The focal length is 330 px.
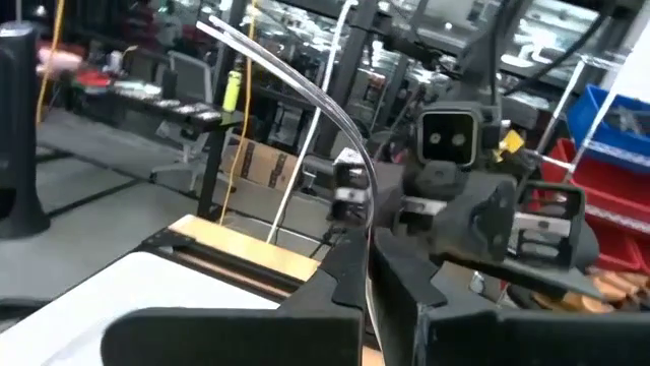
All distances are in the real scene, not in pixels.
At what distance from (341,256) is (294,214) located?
282.1 centimetres

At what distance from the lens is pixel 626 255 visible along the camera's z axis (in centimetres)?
184.8

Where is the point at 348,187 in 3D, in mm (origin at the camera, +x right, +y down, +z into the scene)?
(19, 1, 302)

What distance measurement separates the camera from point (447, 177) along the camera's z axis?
25.9 cm

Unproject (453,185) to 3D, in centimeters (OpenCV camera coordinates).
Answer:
(9.7, -0.1, 25.4)

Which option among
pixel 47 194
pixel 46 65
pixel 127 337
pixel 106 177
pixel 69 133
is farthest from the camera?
pixel 69 133

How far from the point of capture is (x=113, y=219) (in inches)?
80.41

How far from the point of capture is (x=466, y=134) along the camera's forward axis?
256 millimetres

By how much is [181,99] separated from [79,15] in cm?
222.4

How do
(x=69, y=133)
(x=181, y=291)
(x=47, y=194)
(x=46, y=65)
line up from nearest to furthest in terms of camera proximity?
1. (x=181, y=291)
2. (x=46, y=65)
3. (x=47, y=194)
4. (x=69, y=133)

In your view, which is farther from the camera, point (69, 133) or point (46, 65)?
point (69, 133)

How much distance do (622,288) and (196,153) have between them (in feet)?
8.906

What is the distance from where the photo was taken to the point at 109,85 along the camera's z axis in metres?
1.797

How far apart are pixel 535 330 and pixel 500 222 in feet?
0.679

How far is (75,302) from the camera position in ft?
1.156

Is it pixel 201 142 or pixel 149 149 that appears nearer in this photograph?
pixel 201 142

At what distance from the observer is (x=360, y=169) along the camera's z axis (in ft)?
1.005

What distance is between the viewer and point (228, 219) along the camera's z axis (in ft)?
8.231

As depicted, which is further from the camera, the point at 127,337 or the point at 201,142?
the point at 201,142

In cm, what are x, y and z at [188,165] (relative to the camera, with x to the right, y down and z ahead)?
(-118.0, -18.1, 277.6)

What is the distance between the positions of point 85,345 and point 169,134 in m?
2.751

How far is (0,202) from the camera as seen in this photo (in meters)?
1.652

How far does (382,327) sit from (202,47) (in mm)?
3660
